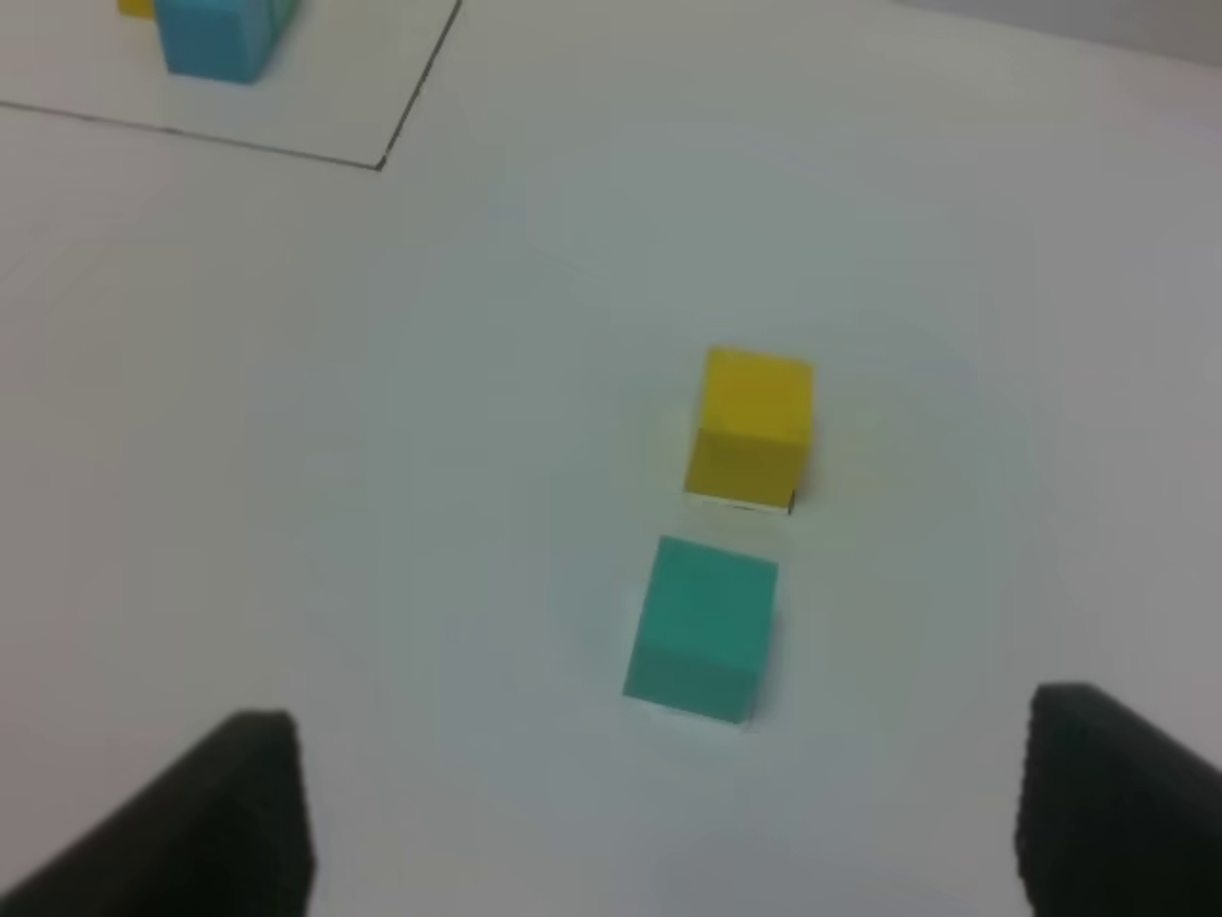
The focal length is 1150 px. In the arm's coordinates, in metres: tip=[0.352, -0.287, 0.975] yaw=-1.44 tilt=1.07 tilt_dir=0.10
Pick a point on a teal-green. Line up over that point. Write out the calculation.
Teal-green: pixel (701, 623)
Where the gripper would land: below the picture
Error right in the picture ≈ 0.037 m
Error up in the picture ≈ 0.134 m
Picture right, in the arm's axes = (cos(yaw), sin(yaw)) = (cos(-1.44), sin(-1.44)) = (0.130, -0.991)
Picture up, in the arm's axes = (-sin(yaw), cos(yaw)) = (0.991, 0.130)
Move = error right · picture right + error up · picture up = 0.037 · (0.130, -0.991) + 0.134 · (0.991, 0.130) = (0.138, -0.019) m
New position = tip + move = (0.352, -0.287) + (0.138, -0.019) = (0.490, -0.306) m
Distance to move = √(0.138² + (-0.019)²) = 0.139 m
Lined up before the move (within 0.02 m)? 0.139 ≥ 0.02, so no
